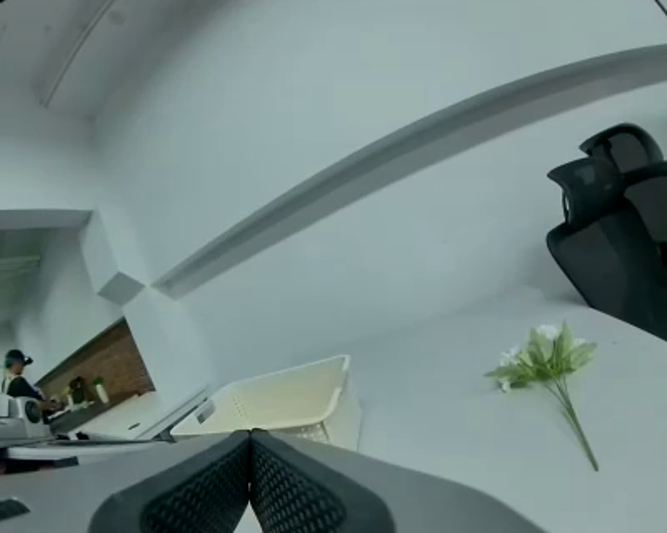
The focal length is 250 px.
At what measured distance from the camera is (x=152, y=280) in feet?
4.367

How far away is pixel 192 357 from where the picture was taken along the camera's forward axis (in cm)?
139.8

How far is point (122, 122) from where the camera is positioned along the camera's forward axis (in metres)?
1.304

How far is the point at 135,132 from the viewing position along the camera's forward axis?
4.216ft

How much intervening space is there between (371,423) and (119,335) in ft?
7.798

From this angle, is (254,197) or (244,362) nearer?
(254,197)

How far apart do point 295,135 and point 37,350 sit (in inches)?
191.59

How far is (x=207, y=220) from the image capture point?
3.993 ft

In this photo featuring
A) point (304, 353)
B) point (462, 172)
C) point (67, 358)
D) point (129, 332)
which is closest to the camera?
point (462, 172)

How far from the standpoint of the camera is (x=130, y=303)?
1.353 meters

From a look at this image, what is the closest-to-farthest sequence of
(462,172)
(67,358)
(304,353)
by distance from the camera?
(462,172), (304,353), (67,358)

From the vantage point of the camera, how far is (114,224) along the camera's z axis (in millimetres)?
1246

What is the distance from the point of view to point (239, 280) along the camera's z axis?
1359 mm

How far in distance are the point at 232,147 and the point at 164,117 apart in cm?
61.1

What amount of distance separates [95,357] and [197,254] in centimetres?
211.9

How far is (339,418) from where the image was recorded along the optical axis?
13.74 inches

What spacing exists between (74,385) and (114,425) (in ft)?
7.981

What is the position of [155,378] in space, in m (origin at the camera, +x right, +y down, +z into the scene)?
(-1.211, 0.788, 1.349)

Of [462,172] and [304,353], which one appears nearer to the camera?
[462,172]

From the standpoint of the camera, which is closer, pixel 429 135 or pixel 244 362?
pixel 429 135

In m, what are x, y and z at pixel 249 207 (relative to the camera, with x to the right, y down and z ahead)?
(-0.390, -0.294, 1.163)

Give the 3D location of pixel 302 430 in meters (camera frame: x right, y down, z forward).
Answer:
(-0.031, 0.226, 0.305)

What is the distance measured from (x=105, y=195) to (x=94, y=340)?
1576 mm
